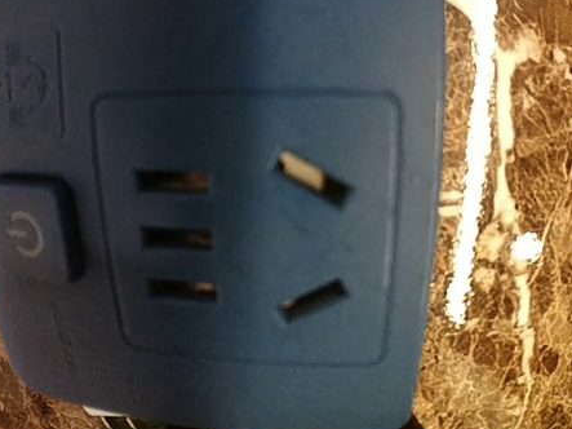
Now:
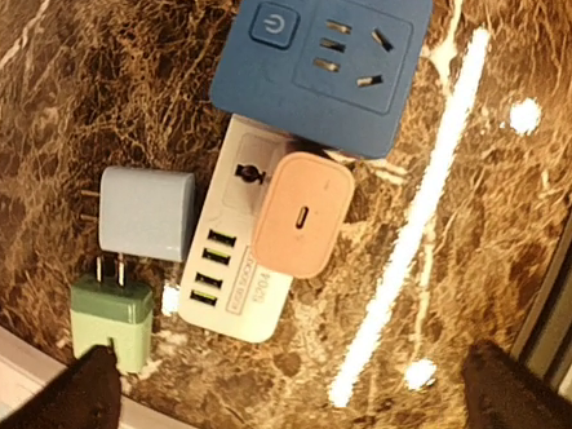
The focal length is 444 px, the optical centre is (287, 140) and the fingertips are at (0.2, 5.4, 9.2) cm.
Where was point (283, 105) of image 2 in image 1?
[136, 389]
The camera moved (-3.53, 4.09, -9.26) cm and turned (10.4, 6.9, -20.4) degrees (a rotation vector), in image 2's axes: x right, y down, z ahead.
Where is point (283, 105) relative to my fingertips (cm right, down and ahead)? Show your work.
Same point in image 1: (136, 389)
Lens distortion: large, but it mostly cancels out here
With the camera's turn undone = (136, 389) rotated by (-10.4, -6.9, 20.4) degrees = (-59, 432)
Parallax in x = -59 − 283 = -342 px
Pixels from centre = -59 − 287 = -346 px
Depth = (focal length × move right − pixels from centre × move ahead) ÷ parallax = (444 × (-3.53) − (-346) × (-9.26)) ÷ (-342) = (-1567.32 − 3203.96) ÷ (-342) = -4771.28 ÷ (-342) = 14.0 cm
Right of the camera = (x − centre x) × depth ÷ focal length = (283 − 287) × 14.0 ÷ 444 = -0.1 cm
Down from the camera = (y − centre y) × depth ÷ focal length = (105 − 140) × 14.0 ÷ 444 = -1.1 cm
Offset = (right, down, depth) − fingertips = (-0.1, -1.1, 14.0) − (0.2, 5.4, 9.2) = (-0.3, -6.5, 4.8) cm
If I closed now, would that point be between the fingertips? no
